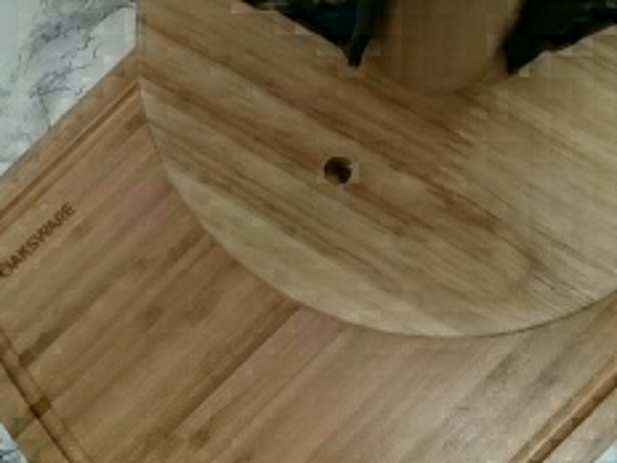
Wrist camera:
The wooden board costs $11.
(1) Along the viewing direction, how far away is the spot at pixel [43, 272], in m?
Solution: 0.408 m.
(2) Find the distance between the cutting board near [163, 376] and the camera. In m, please.
Solution: 0.390 m.
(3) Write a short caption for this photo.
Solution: A round wooden board resting on a larger wooden cutting board.
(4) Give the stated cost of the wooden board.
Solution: $11
(5) Can you measure the spot at pixel [97, 240] to the cutting board near [163, 376], in m?
Solution: 0.075 m.
(6) How far off is the spot at pixel [493, 360] from whoever took this picture, in m?
Solution: 0.374 m.
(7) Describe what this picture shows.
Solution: A round wooden disc with a small dark hole lies on a rectangular wooden board with a grooved edge, on a white and grey marbled surface, with dark gripper parts at the top.
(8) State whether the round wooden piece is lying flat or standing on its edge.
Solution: Lying flat
